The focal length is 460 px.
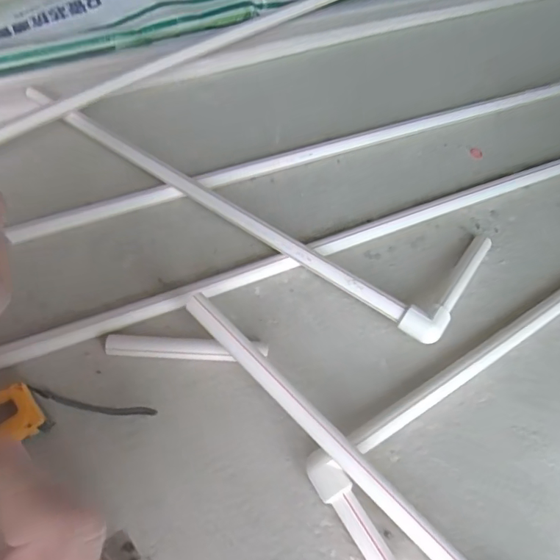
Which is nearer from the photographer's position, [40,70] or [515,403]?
[515,403]

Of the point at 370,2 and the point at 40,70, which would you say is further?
the point at 370,2

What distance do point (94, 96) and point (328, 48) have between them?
497 mm

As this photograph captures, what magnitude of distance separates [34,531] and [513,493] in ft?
1.761

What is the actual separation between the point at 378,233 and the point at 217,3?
64.1 centimetres

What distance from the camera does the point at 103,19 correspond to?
0.899 meters

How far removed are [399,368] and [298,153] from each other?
0.387 meters

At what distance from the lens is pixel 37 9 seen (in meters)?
0.896

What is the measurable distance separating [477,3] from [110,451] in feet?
3.969

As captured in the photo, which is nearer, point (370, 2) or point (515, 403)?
point (515, 403)

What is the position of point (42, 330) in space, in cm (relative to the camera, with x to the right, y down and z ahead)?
(-29.8, 6.3, 58.1)

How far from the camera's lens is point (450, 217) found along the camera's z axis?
0.727 m

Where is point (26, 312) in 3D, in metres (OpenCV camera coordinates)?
(-0.330, 0.043, 0.601)

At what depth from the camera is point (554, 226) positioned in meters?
0.733

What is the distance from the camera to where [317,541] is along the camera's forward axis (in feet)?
1.566

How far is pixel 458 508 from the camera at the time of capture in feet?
1.660

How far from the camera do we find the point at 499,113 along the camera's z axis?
0.865m

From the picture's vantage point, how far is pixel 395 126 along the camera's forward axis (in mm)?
818

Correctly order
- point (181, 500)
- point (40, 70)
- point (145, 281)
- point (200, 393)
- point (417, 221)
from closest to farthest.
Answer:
point (181, 500)
point (200, 393)
point (145, 281)
point (417, 221)
point (40, 70)

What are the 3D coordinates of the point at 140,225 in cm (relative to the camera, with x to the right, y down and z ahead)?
(-21.2, -8.2, 70.3)

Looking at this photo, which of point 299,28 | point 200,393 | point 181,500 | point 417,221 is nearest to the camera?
point 181,500

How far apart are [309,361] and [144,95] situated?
60.3 centimetres

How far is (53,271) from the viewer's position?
64.0cm
